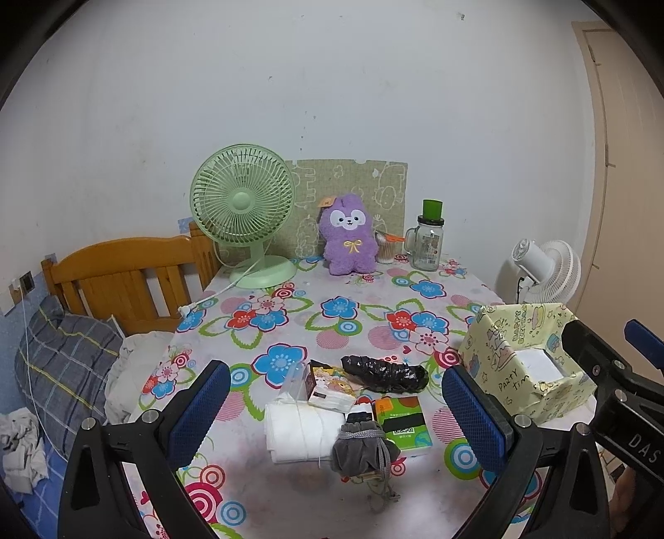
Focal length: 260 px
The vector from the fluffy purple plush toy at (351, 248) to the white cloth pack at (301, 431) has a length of 46.4 centimetres.
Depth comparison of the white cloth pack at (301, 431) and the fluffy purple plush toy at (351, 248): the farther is the fluffy purple plush toy.
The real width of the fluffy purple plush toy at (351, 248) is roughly 12.1 centimetres.
